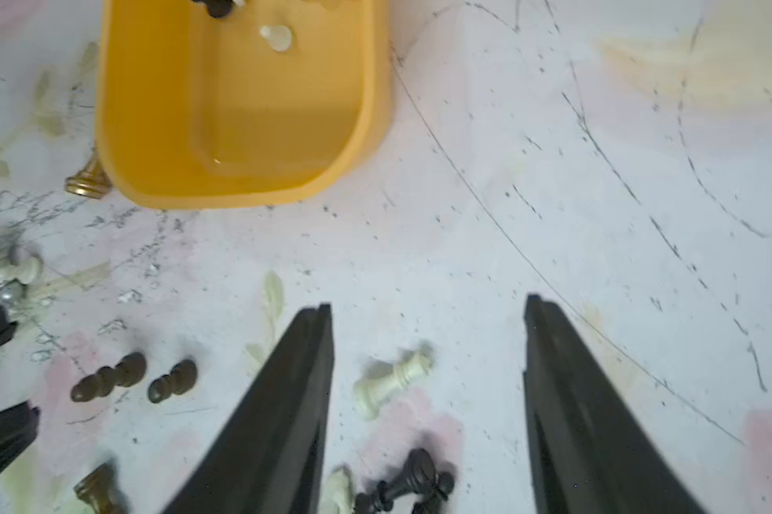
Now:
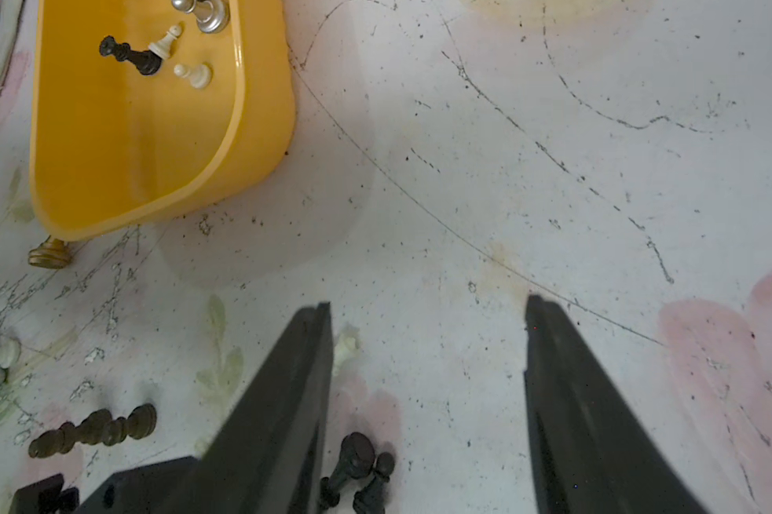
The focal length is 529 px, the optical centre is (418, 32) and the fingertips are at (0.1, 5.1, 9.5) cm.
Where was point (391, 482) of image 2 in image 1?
[449, 501]
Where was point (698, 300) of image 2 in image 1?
out of view
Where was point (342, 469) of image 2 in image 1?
[402, 481]
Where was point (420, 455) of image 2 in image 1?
[480, 482]
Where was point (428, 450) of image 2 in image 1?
[489, 480]
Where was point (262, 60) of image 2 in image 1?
[382, 60]
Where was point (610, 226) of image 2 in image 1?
[713, 321]
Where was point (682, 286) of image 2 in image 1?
out of view
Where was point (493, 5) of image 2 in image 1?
[628, 62]
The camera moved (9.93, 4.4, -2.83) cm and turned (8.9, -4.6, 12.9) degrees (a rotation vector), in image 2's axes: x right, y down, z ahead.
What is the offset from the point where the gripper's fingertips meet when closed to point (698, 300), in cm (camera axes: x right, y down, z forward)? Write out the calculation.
Same point in image 1: out of view, so can't triangulate
Depth ≈ 22.5 cm
Right of the camera ≈ 12.0 cm
Down from the camera ≈ 10.7 cm
Offset = (right, down, depth) - fingertips = (12.0, 10.7, 22.5) - (0.1, 5.1, 9.5) = (11.9, 5.6, 13.0) cm
Would closing now pinch that exact spot? no
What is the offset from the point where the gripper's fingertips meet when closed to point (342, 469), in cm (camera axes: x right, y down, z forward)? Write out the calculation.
Same point in image 1: (402, 481)
Lens distortion: small
With the camera's turn undone = (402, 481) rotated by (-8.9, 4.6, -12.9) degrees = (574, 635)
Disparity in x = 574 - 342 = 232 px
Pixels from centre = 574 - 418 = 156 px
Depth = (focal length * move right - pixels from centre * move ahead) / disparity = (529 * 9.93 - 156 * (-2.83)) / 232 = (5252.97 - (-441.48)) / 232 = 5694.45 / 232 = 24.5 cm
Right of the camera ≈ -3.5 cm
Down from the camera ≈ 19.0 cm
Offset = (right, down, depth) - fingertips = (-3.5, 19.0, 24.5) - (0.1, 5.1, 9.5) = (-3.6, 13.9, 15.0) cm
Would closing now pinch that exact spot? no
